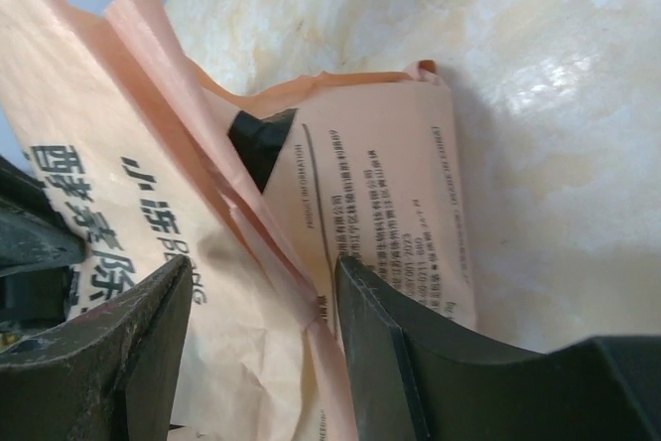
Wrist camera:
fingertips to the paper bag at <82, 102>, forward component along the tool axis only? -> 27 mm
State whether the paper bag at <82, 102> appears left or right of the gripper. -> left
